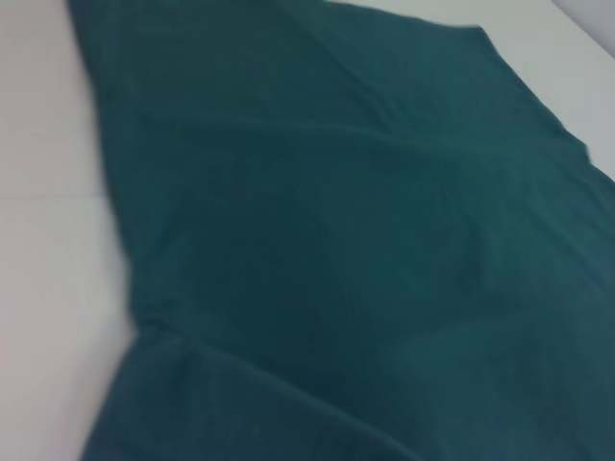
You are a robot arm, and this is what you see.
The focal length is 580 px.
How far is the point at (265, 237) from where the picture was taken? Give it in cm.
38 cm
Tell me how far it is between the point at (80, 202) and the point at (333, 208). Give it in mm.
174 mm
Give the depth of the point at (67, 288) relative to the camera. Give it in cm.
31 cm
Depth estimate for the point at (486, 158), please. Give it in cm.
56 cm
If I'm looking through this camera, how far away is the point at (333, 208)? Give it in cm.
43 cm
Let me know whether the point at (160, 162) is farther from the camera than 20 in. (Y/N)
N
